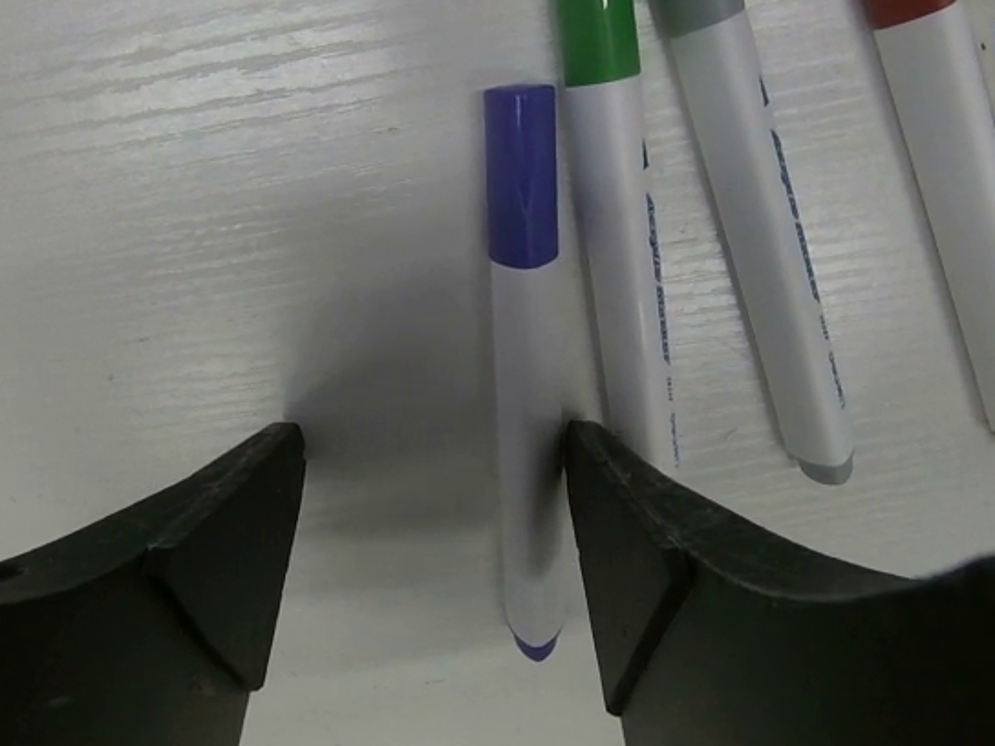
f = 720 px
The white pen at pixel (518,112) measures 1.3 cm across.
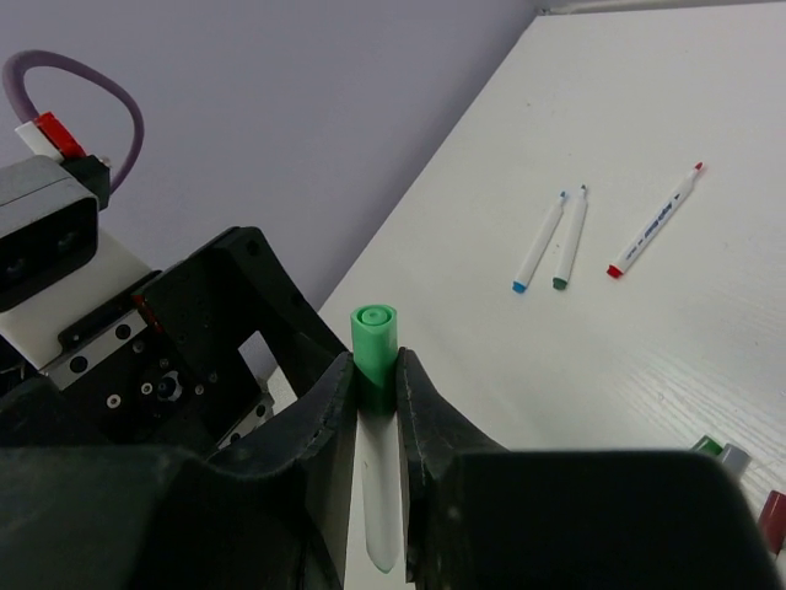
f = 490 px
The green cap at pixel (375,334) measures 1.1 cm across.
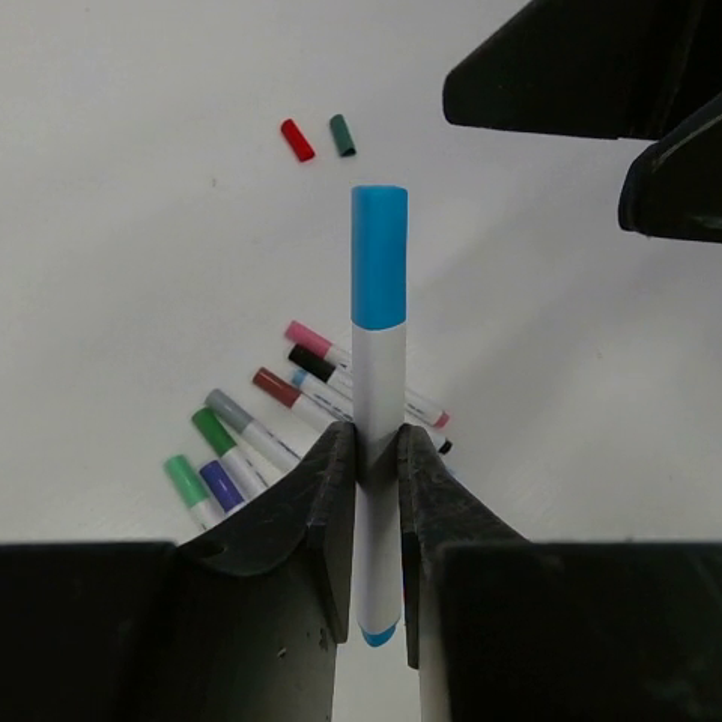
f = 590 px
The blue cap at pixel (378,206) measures 1.2 cm across.
